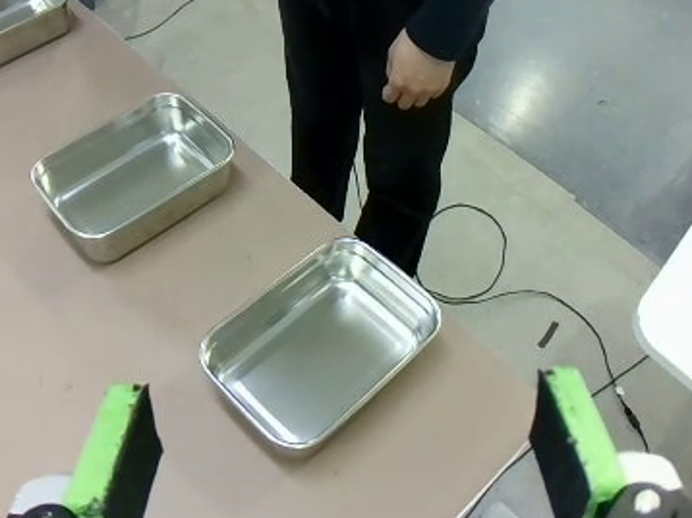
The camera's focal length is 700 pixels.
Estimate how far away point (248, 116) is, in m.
2.09
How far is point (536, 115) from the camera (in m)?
2.12
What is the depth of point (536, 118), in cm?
210.6
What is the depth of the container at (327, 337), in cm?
60.7
